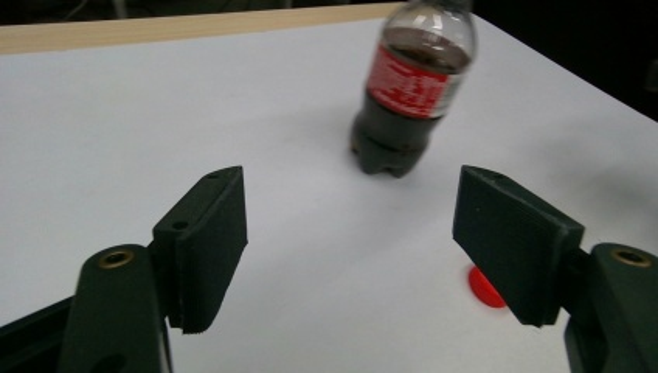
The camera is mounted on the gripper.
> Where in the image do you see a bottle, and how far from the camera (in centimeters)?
(412, 86), 22 cm
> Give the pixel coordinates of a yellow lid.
Yellow lid not visible
